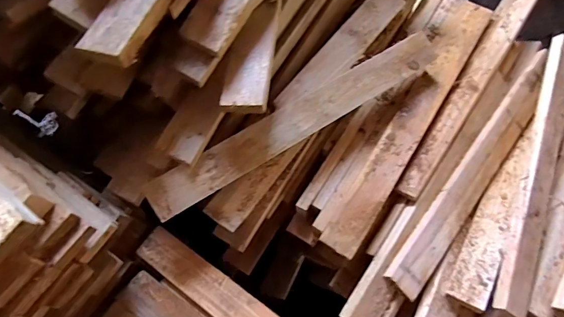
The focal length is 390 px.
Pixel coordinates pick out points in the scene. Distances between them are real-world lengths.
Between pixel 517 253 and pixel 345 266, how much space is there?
0.248 metres

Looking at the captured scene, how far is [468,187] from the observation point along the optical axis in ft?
1.999

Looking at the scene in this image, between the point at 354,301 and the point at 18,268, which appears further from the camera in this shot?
the point at 354,301

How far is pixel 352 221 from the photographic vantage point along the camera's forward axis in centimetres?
56.5

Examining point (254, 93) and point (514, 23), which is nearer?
point (254, 93)

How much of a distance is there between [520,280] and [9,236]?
0.628m

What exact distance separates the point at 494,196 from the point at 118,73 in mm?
598

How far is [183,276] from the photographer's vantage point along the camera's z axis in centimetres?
55.8

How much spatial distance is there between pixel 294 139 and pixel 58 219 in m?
0.302

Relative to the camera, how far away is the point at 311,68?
0.587m

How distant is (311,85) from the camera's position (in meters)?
0.570

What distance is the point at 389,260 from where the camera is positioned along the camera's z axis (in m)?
0.566

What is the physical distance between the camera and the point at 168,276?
55.9 centimetres

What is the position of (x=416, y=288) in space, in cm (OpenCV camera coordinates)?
(19.1, 18.5, 55.7)

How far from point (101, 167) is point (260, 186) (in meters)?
0.246

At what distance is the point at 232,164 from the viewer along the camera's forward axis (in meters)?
0.505

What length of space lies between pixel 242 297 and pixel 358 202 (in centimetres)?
21.4

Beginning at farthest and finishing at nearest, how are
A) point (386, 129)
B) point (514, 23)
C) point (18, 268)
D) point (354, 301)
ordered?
point (514, 23) > point (386, 129) > point (354, 301) > point (18, 268)

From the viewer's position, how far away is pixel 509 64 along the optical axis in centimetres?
72.0

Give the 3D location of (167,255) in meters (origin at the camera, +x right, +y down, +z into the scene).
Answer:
(-0.170, 0.143, 0.571)

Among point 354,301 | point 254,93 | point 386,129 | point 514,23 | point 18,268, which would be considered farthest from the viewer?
point 514,23

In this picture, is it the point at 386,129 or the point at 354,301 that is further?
the point at 386,129

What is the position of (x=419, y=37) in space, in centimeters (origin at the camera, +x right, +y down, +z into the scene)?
(21.7, -19.3, 62.0)
